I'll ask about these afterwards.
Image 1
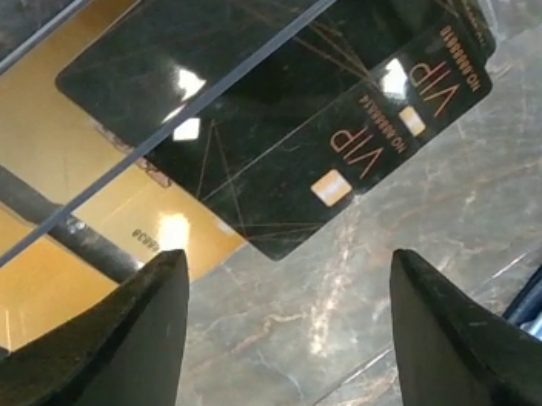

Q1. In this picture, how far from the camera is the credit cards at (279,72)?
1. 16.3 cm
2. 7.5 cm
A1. 1. 16.3 cm

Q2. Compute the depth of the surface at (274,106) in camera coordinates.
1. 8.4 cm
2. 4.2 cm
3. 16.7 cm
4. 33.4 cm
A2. 3. 16.7 cm

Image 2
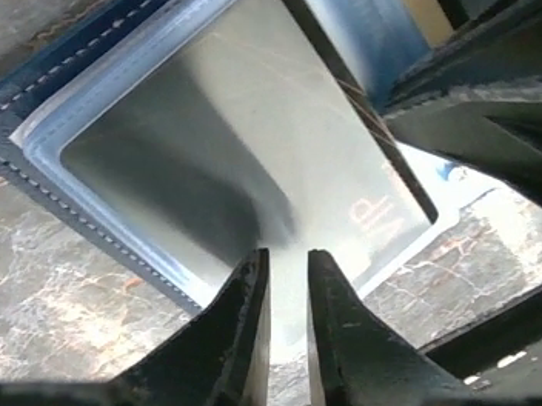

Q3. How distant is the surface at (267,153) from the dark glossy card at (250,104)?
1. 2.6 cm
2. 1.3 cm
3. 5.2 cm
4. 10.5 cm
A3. 2. 1.3 cm

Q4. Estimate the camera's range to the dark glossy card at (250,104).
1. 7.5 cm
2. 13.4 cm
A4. 2. 13.4 cm

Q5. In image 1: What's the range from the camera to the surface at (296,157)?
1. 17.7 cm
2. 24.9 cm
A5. 1. 17.7 cm

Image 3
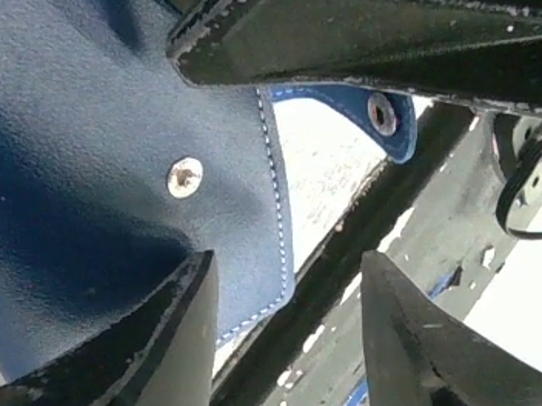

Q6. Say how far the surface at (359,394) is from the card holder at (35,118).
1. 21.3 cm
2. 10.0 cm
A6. 1. 21.3 cm

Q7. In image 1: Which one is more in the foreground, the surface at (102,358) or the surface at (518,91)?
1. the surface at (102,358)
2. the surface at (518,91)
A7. 1. the surface at (102,358)

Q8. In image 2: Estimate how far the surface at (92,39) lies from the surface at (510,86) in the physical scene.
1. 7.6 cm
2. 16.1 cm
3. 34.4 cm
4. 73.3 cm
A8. 1. 7.6 cm

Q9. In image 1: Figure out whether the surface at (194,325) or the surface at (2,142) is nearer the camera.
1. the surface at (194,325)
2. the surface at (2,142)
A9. 2. the surface at (2,142)

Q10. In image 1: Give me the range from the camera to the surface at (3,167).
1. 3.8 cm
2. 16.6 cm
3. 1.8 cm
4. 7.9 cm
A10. 2. 16.6 cm

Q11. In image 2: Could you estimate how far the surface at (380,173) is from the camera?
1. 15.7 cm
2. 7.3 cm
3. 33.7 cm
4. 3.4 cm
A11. 1. 15.7 cm

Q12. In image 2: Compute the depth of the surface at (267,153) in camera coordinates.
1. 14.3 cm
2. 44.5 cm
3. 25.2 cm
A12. 1. 14.3 cm

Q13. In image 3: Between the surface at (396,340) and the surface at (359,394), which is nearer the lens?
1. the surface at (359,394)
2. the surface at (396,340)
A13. 2. the surface at (396,340)

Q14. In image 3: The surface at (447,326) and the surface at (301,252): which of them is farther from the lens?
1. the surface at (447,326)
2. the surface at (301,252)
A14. 2. the surface at (301,252)

